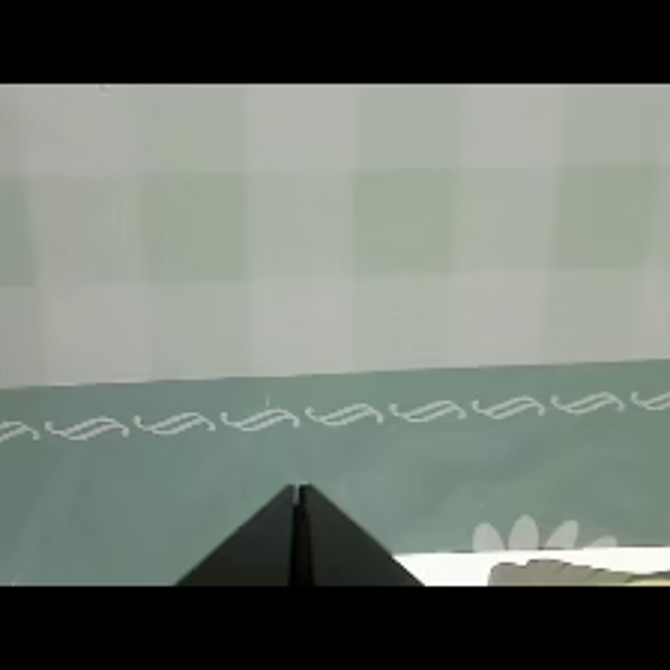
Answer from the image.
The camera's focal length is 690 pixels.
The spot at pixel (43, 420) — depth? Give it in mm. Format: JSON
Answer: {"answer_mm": 287}
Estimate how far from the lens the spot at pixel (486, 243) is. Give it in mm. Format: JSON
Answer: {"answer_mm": 283}
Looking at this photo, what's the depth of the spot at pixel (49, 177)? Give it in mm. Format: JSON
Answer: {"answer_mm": 256}
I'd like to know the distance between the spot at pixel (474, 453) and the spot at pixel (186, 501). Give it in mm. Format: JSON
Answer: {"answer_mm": 133}
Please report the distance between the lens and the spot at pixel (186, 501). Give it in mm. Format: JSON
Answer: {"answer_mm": 307}
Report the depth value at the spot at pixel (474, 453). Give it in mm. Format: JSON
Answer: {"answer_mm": 316}
